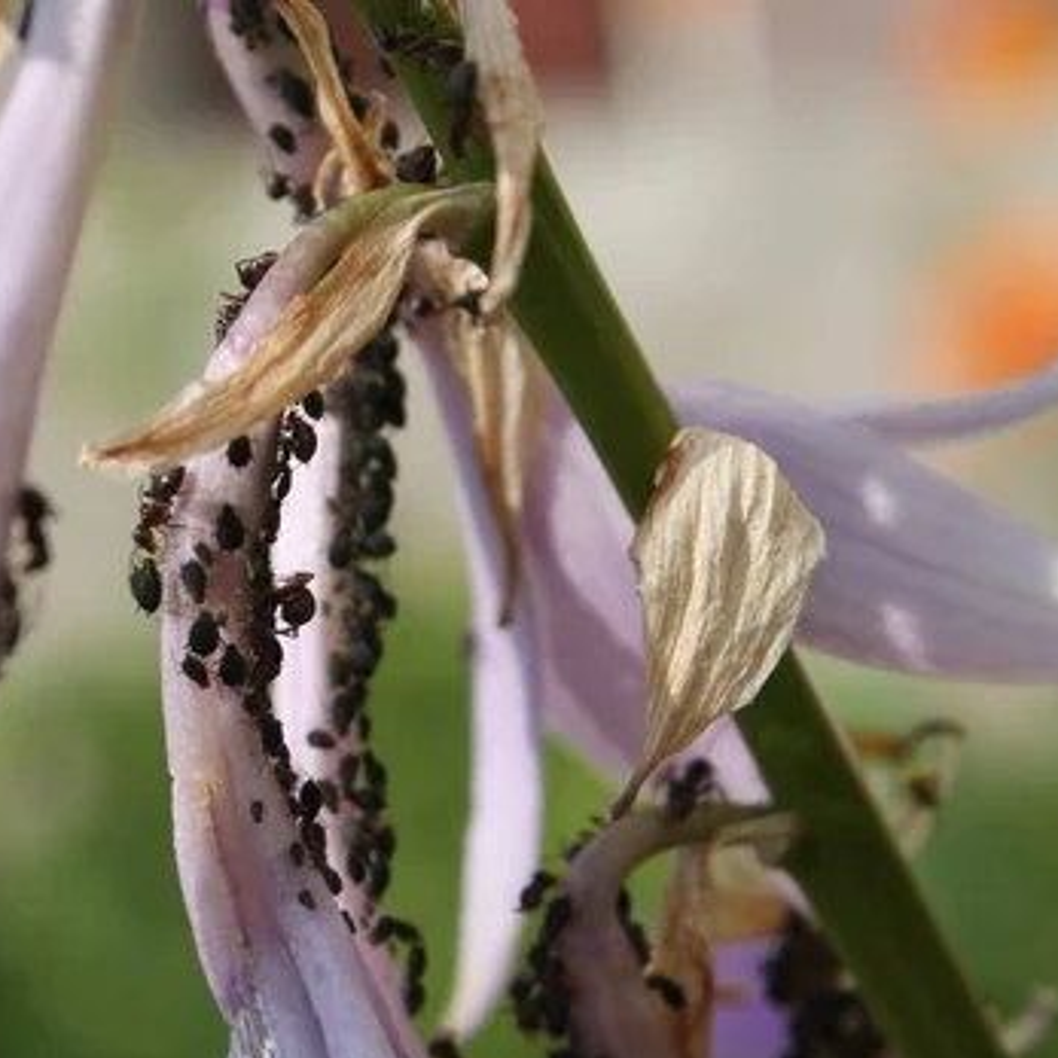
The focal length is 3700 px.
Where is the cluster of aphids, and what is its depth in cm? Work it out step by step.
Pixel: (364, 611)
Opposite edges: (364, 349), (413, 1007)
Span in the image = √((413 - 364)² + (1007 - 349)²) = 660 px
Actual span ≈ 3.1 cm
Distance = focal length · actual span / span in the image = 3700 · 3.1 / 660 = 17.4 cm
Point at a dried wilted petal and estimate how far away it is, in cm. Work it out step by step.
Pixel: (300, 324)
Opposite edges: (117, 474), (480, 187)
Span in the image = √((480 - 117)² + (474 - 187)²) = 463 px
Actual span ≈ 1.8 cm
Distance = focal length · actual span / span in the image = 3700 · 1.8 / 463 = 14.4 cm
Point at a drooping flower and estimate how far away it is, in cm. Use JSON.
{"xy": [288, 879], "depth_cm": 15.1}
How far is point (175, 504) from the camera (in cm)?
15.2
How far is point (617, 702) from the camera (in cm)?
18.6
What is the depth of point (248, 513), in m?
0.151
